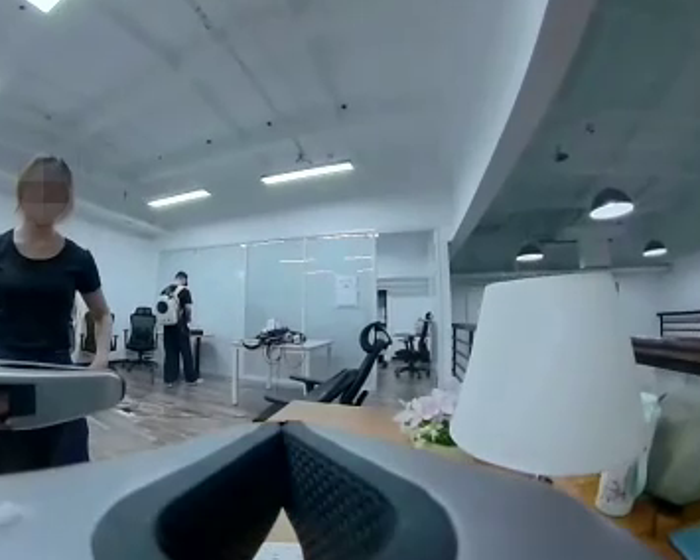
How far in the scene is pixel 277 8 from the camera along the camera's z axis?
2.061m

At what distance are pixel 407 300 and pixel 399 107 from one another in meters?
2.770

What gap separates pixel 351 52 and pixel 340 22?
1.276 feet

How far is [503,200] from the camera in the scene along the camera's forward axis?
4.824 m

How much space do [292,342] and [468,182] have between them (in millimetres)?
2517

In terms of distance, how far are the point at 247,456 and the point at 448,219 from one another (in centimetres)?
457.4

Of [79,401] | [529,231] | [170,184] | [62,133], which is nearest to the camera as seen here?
[79,401]

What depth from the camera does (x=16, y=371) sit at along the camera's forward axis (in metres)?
0.093

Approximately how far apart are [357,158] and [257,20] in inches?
101.57

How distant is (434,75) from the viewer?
9.840 feet

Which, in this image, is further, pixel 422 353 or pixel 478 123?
pixel 422 353

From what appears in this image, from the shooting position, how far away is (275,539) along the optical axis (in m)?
0.327

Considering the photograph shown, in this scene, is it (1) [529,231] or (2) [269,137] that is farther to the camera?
(1) [529,231]

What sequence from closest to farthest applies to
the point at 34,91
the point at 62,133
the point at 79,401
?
the point at 79,401 → the point at 34,91 → the point at 62,133

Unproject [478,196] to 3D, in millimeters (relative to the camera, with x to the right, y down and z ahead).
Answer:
(1221, -773, 2747)

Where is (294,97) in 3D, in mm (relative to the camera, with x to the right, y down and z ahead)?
(-599, -2249, 3276)

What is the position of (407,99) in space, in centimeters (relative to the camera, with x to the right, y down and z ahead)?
(77.7, -220.2, 340.7)

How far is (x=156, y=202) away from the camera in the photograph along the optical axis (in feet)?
13.088

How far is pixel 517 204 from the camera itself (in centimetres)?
495.8

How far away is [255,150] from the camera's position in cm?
424.1

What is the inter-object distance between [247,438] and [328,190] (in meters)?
4.869

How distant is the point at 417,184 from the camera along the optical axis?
14.534ft
